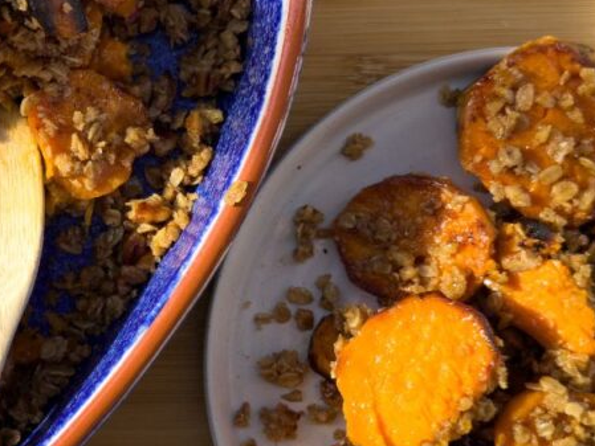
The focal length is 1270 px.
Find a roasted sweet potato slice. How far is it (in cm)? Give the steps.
Position in the image: (547, 133)
Opposite edges: (506, 57), (594, 216)
Size in the image = √((594 − 506)² + (216 − 57)²) = 182 px
Physical size ≈ 5.6 cm
Depth = focal length × physical size ÷ size in the image = 1270 × 5.6 ÷ 182 = 39.1 cm
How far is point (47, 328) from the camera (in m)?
0.39
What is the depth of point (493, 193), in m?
0.40
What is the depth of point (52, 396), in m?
0.39
